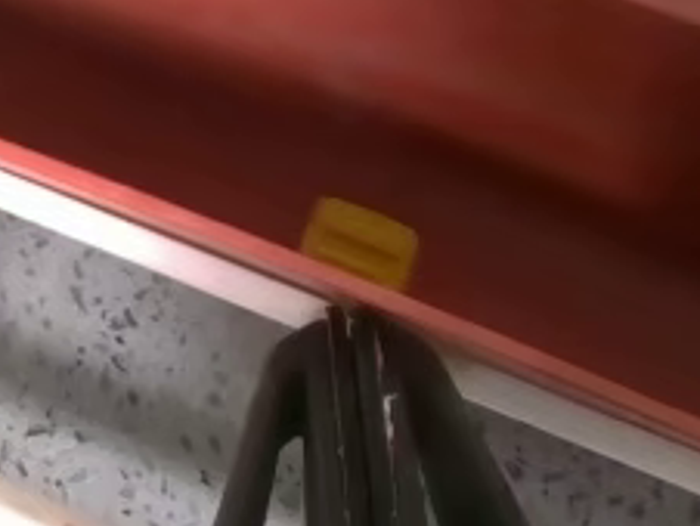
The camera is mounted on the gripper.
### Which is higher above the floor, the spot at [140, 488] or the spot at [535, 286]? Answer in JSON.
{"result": "spot at [535, 286]"}

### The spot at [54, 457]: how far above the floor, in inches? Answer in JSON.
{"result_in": 0.0}

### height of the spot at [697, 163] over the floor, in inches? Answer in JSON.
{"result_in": 0.7}

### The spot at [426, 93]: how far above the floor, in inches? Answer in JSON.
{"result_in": 0.8}

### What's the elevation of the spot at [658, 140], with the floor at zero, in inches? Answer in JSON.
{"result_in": 0.8}

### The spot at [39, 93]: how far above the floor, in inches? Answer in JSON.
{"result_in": 0.7}

